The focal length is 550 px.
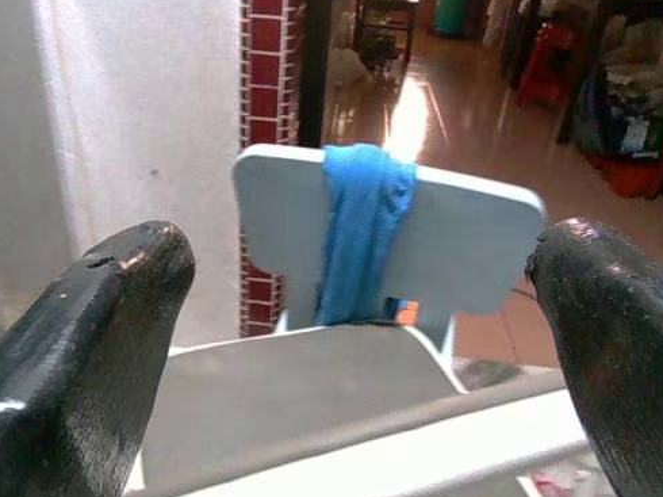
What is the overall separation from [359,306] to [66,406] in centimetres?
64.7

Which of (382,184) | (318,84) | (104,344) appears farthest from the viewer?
(318,84)

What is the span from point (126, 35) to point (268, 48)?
220 mm

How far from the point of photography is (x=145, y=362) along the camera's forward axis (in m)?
0.080

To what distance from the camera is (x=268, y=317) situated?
1.022 meters

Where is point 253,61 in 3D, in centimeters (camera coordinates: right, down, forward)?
(-11.6, -27.8, 79.1)

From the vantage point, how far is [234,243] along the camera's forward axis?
3.165 feet

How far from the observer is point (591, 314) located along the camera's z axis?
0.082m

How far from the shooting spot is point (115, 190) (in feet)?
3.032

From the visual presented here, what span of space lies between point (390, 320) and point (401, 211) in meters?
0.170

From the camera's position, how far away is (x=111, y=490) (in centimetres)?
7.2

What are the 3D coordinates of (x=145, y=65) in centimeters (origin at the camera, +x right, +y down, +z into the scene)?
(-28.8, -28.2, 81.5)

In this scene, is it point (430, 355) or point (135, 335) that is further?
point (430, 355)

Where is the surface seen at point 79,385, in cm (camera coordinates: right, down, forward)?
(-2.9, 1.6, 6.3)

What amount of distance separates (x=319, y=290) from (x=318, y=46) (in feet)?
1.326

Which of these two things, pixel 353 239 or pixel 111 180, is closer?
pixel 353 239

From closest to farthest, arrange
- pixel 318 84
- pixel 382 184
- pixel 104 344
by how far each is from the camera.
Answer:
pixel 104 344 < pixel 382 184 < pixel 318 84

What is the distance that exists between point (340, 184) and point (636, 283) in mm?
564

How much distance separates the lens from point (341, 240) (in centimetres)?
66.2

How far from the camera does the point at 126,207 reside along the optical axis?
94.1cm

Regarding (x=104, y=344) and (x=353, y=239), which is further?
(x=353, y=239)

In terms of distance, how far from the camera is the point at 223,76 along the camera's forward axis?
81.8 centimetres

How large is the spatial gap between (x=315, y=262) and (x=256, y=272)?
28.8 centimetres
